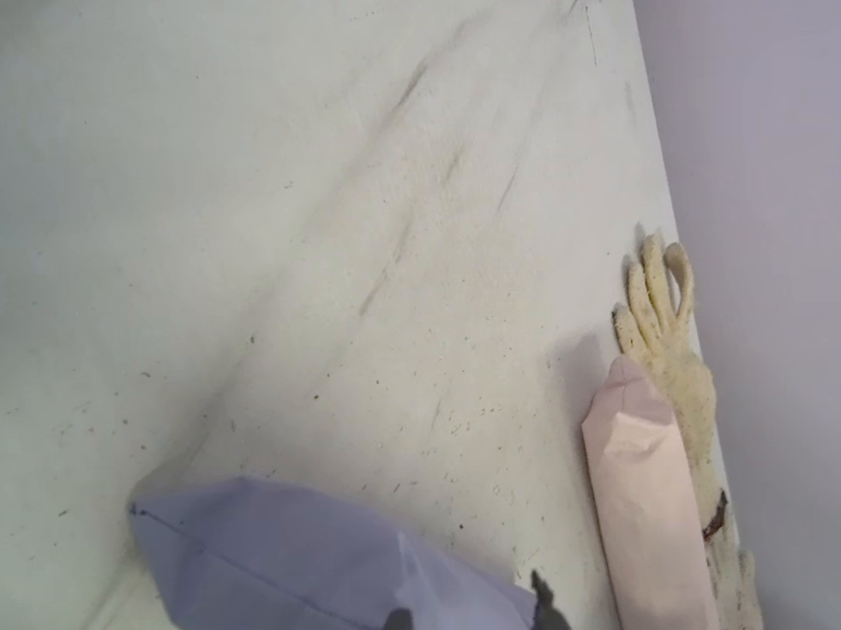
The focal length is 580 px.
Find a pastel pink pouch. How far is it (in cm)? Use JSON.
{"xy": [632, 435], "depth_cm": 29.1}
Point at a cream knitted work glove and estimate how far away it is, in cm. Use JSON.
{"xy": [655, 327], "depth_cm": 41.2}
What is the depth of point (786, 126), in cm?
49.5
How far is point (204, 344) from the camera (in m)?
0.16
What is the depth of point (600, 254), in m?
0.37
